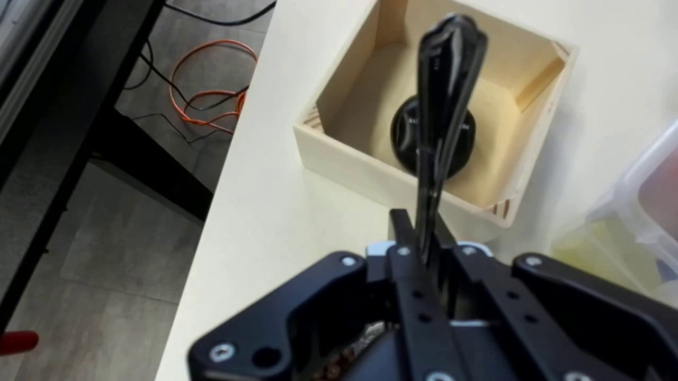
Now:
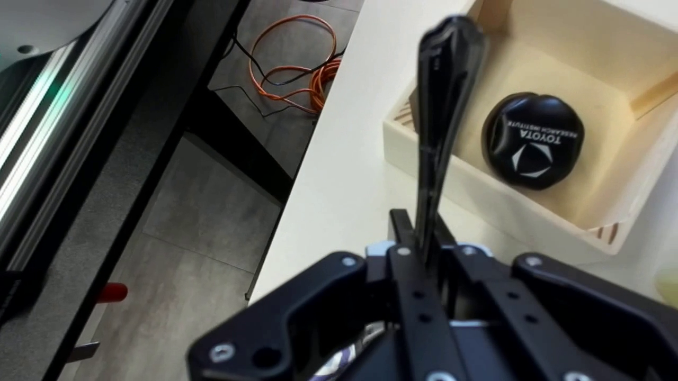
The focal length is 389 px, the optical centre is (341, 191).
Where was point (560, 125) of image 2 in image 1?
hidden
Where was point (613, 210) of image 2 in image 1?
[505, 189]
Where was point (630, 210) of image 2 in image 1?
[517, 187]
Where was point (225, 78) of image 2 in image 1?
[144, 105]
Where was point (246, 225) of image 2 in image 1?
[179, 257]
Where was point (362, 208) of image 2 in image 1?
[284, 215]
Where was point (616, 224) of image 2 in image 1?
[508, 200]
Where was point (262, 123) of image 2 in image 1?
[189, 150]
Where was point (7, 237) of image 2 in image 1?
out of view
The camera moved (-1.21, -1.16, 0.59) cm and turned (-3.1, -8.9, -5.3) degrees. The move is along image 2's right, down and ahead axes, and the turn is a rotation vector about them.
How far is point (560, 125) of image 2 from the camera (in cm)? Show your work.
In image 1: hidden, so can't triangulate
Estimated depth ≈ 21.1 cm
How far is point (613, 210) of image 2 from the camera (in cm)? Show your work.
In image 1: (505, 189)
Lens distortion: small
Corrected for the turn = (505, 189) rotated by (3.1, 8.9, 5.3) degrees = (582, 186)
Shift in x = 582 - 613 = -31 px
Pixels from centre = 582 - 341 = 241 px
Depth = (focal length · move right - pixels from centre · move ahead) / shift = (389 · (-1.21) - 241 · 0.59) / (-31) = (-470.69 - 142.19) / (-31) = -612.88 / (-31) = 19.8 cm
